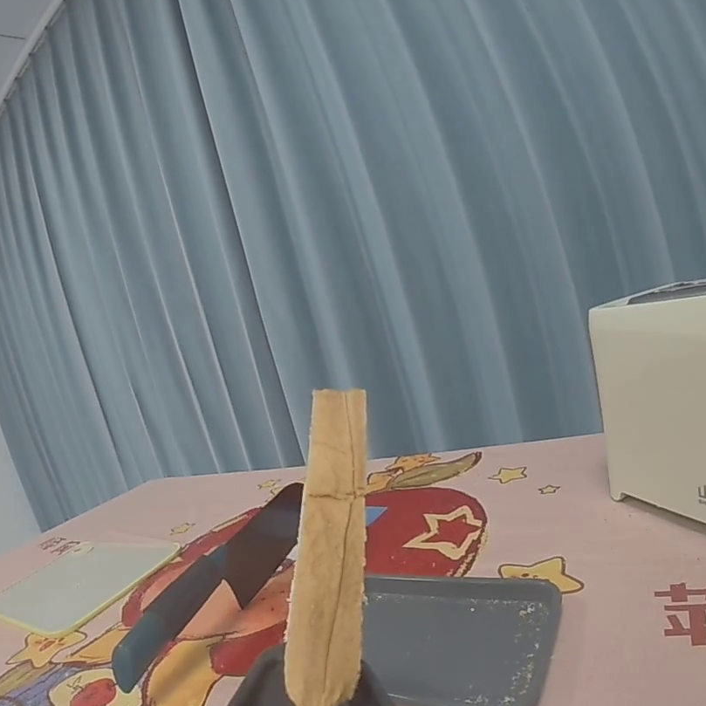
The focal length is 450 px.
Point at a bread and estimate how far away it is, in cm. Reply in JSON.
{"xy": [331, 552], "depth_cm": 8.0}
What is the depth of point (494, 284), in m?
0.948
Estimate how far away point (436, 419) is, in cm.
113.2
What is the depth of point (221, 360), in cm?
148.8
